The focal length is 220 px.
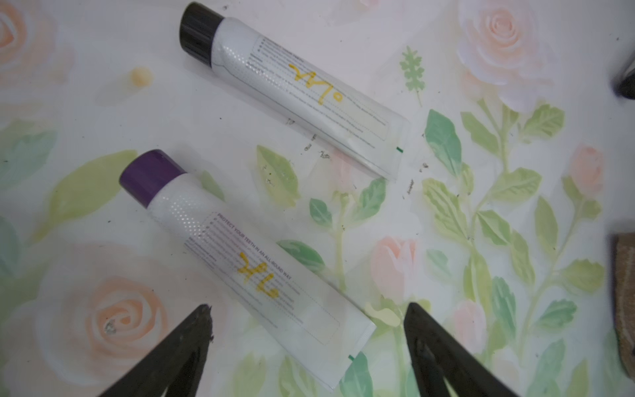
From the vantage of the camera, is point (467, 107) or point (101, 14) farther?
point (467, 107)

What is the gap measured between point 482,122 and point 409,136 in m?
0.070

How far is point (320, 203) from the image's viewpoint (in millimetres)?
156

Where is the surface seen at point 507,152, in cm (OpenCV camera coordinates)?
(16.6, -3.3, 18.9)

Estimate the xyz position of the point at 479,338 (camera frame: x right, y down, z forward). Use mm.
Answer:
(126, 103, 168)

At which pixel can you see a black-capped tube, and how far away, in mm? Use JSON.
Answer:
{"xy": [302, 92], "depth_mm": 141}

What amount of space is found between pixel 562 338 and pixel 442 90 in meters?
0.215

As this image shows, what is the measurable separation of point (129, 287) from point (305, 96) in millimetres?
152

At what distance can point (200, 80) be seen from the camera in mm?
150

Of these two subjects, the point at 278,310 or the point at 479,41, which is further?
the point at 479,41

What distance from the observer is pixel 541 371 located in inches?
6.88

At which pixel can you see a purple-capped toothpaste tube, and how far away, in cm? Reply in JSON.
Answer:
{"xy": [247, 261], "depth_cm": 12.2}

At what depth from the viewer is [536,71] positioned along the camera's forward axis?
0.204 meters

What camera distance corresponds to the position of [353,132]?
154mm

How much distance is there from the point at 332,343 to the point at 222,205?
0.345ft

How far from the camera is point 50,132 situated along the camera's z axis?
0.133 metres

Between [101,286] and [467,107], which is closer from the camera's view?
[101,286]

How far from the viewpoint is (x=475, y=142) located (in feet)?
0.602

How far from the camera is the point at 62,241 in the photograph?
0.421 feet
